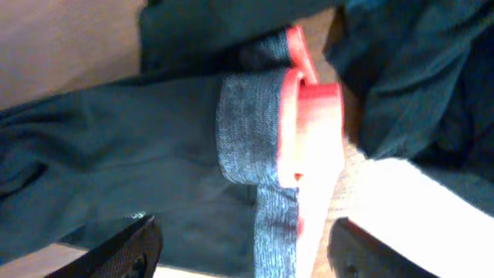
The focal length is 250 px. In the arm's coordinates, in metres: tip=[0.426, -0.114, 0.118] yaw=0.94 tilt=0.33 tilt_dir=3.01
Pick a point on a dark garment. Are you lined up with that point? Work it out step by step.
Dark garment: at (412, 57)
Going straight down, the gripper lands at: (261, 181)
Gap right in the picture ≈ 0.087 m
Gap up in the picture ≈ 0.075 m
Picture right, in the arm's axes = (cos(yaw), sin(yaw)) = (cos(0.94), sin(0.94)) = (0.590, 0.808)
Picture up, in the arm's axes = (-sin(yaw), cos(yaw)) = (-0.808, 0.590)
Move = gap right × picture right + gap up × picture up = 0.087 × (0.590, 0.808) + 0.075 × (-0.808, 0.590) = (-0.009, 0.115) m
Target = tip + move = (0.426, -0.114) + (-0.009, 0.115) = (0.417, 0.001) m
Distance to move = √((-0.009)² + 0.115²) = 0.115 m
Lined up (within 0.02 m)? 0.115 ≥ 0.02, so no
